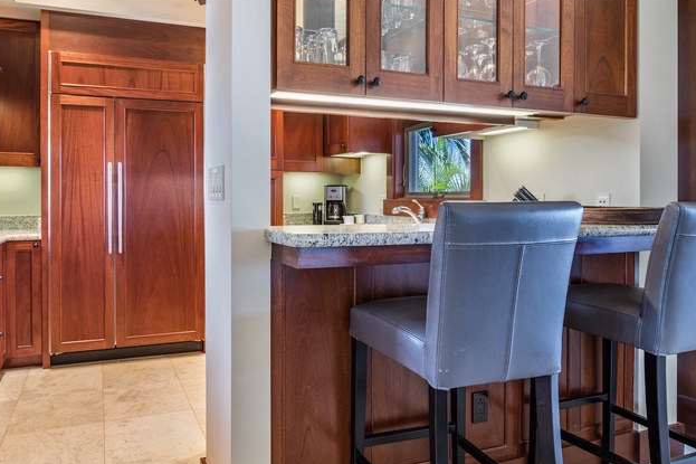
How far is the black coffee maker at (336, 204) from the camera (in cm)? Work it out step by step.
Endpoints: (335, 184), (335, 223)
Actual span ≈ 36.5 cm
Span in the image = 223 - 184 = 39 px
Focal length ≈ 470 px
Distance from the camera = focal length * actual span / span in the image = 470 * 36.5 / 39 = 439.9 cm
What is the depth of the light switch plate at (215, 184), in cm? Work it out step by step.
Endpoints: (216, 165), (216, 200)
Actual span ≈ 12.9 cm
Span in the image = 200 - 165 = 35 px
Distance from the camera = focal length * actual span / span in the image = 470 * 12.9 / 35 = 173.2 cm
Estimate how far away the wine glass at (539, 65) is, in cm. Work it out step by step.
Endpoints: (541, 40), (541, 86)
Actual span ≈ 20.0 cm
Span in the image = 86 - 40 = 46 px
Distance from the camera = focal length * actual span / span in the image = 470 * 20.0 / 46 = 204.3 cm
